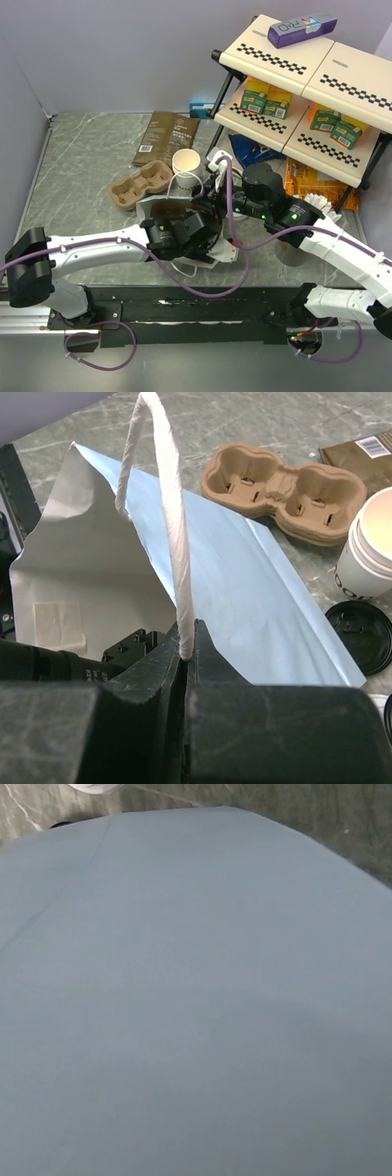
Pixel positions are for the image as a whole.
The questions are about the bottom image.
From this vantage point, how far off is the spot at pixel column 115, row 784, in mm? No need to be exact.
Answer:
About 265 mm.
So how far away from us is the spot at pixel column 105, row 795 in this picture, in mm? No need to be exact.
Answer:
About 288 mm.
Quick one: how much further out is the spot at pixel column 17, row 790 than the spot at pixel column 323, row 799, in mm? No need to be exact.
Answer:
About 133 mm.
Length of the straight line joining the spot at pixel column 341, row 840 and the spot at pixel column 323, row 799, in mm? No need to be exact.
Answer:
About 21 mm.
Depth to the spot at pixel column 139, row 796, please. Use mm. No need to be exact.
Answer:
About 272 mm.
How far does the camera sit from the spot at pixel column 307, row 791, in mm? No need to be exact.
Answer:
About 211 mm.
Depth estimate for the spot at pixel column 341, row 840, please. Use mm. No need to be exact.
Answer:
About 211 mm.
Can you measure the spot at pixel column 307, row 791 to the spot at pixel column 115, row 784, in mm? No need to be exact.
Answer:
About 121 mm.
